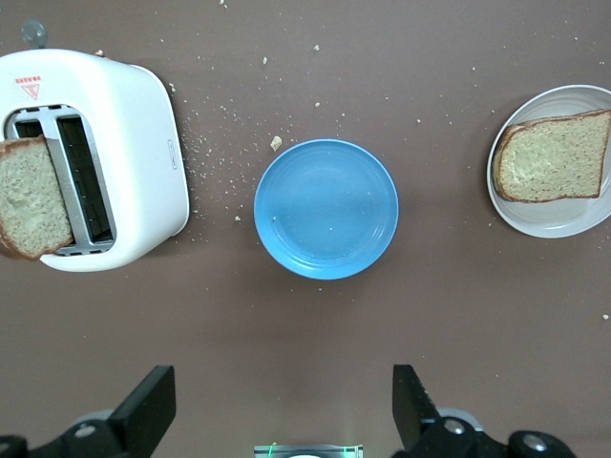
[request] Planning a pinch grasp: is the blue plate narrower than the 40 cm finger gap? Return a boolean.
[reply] true
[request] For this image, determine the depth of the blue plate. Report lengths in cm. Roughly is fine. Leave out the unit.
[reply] 53
